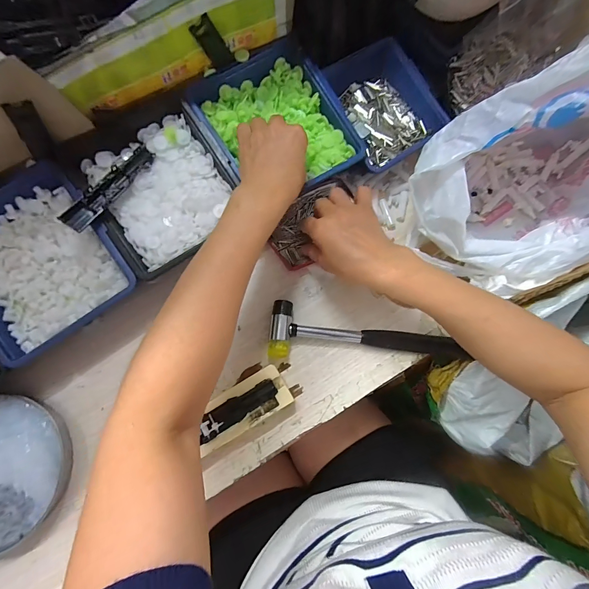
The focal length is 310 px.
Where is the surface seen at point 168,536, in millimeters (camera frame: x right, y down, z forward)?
(-63, 122, 158)

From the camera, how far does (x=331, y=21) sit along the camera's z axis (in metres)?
0.339

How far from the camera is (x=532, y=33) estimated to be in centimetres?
35.7

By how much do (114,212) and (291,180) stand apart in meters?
0.198

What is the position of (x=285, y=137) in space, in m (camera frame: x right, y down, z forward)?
(-0.008, -0.142, 0.283)

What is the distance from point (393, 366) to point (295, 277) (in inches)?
5.98

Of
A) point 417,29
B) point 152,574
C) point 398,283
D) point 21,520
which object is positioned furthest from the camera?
point 417,29

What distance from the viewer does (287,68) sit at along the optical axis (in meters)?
0.375

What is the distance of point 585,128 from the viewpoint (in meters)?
0.374

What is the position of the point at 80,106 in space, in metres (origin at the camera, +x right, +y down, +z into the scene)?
(-0.215, -0.189, 0.315)

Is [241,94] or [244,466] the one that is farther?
[241,94]

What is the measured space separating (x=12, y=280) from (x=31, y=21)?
232mm

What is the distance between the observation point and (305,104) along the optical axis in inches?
14.59

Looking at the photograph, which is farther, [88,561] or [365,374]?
[365,374]

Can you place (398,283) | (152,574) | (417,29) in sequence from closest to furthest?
(152,574) < (398,283) < (417,29)

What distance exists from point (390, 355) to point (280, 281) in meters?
0.154

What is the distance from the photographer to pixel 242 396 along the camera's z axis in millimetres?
326

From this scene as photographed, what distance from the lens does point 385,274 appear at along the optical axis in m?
0.289

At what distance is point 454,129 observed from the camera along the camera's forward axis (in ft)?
1.037

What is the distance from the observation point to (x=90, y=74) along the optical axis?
0.972ft

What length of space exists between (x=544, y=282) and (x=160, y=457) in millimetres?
381

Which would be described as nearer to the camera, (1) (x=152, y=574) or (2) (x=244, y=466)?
(1) (x=152, y=574)

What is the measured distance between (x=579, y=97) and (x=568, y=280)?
0.165 metres
